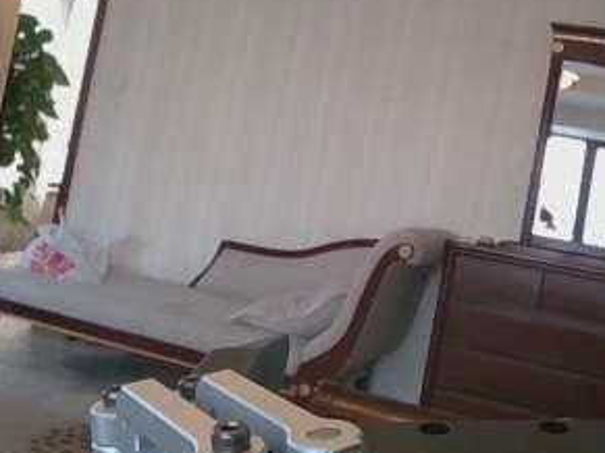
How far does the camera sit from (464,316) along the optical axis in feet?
10.406

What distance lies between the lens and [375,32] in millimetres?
3803

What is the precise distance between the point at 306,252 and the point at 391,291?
0.771m

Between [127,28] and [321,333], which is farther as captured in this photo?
[127,28]

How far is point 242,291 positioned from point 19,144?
2.092 meters

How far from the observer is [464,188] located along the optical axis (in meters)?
3.637

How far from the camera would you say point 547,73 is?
137.33 inches

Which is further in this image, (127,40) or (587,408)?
(127,40)

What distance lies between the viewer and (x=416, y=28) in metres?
3.725

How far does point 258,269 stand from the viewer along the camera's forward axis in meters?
3.893

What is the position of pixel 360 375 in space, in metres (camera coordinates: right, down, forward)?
(0.246, 0.605, 3.418)

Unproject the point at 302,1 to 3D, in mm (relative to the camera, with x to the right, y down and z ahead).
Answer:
(2, -1093, 3942)

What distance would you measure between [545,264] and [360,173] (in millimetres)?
1089

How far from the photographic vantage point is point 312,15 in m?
3.919

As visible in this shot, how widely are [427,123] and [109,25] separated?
177.0 centimetres

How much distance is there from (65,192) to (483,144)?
2173 mm

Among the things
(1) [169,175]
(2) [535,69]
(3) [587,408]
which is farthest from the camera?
(1) [169,175]

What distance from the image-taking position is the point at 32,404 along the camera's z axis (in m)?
3.290

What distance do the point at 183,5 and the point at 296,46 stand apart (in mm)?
654

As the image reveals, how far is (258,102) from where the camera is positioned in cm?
402.4

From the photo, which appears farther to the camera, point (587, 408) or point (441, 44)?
point (441, 44)

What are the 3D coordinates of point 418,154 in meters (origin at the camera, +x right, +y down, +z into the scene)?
(0.535, -0.330, 3.718)

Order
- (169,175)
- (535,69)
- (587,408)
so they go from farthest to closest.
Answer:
1. (169,175)
2. (535,69)
3. (587,408)
